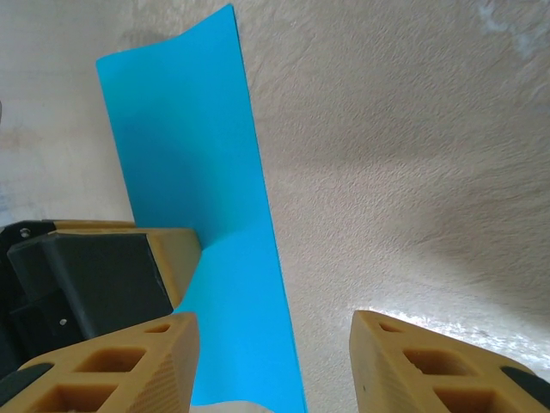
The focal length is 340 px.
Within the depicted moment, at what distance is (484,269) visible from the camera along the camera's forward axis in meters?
0.10

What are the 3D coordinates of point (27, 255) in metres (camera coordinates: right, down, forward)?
(-0.087, 0.018, 0.119)

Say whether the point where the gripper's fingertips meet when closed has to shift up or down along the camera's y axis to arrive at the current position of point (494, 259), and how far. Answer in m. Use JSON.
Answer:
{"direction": "up", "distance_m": 0.019}

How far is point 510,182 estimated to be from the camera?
0.09 meters

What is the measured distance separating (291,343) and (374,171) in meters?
0.09

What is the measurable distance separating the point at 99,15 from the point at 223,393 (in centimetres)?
24.4

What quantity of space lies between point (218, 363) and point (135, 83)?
173 millimetres

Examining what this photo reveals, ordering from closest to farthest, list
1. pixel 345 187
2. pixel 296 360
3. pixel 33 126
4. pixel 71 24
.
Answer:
pixel 345 187, pixel 296 360, pixel 71 24, pixel 33 126

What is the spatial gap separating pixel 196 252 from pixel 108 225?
0.06m

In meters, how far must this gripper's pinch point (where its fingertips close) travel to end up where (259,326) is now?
0.08

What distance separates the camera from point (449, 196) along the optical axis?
9.6cm

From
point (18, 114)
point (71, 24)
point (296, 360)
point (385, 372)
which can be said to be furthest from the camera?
point (18, 114)

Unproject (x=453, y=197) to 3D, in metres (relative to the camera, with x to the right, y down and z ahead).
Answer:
(0.051, -0.002, 0.095)

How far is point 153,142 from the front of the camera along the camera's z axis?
19.3cm

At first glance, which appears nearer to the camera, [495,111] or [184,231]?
[495,111]

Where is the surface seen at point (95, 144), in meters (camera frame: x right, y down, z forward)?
(-0.132, -0.044, 0.250)

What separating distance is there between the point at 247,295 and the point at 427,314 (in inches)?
3.50

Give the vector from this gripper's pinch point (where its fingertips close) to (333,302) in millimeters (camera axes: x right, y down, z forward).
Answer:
(23, 5, 41)

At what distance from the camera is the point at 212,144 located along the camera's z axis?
0.16m

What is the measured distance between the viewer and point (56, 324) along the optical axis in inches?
4.86

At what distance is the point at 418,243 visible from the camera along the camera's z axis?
0.346 feet

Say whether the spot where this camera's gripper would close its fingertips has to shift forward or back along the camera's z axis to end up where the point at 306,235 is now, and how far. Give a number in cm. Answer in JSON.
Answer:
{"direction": "forward", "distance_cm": 4.2}

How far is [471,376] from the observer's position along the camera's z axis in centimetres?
6.1

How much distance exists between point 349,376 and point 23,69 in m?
0.38

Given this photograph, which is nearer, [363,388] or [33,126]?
[363,388]

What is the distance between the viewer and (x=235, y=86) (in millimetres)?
140
